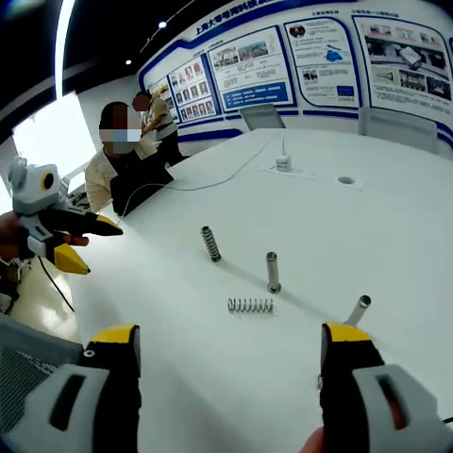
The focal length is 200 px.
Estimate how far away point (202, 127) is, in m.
3.057
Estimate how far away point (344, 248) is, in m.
0.255
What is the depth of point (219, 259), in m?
0.299
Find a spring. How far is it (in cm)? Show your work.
Pixel: (237, 306)
Edge pixels: (227, 305), (273, 305)
Span in the image = 273 - 227 = 46 px
True span ≈ 5.3 cm
Distance = focal length × true span / span in the image = 200 × 5.3 / 46 = 23.0 cm
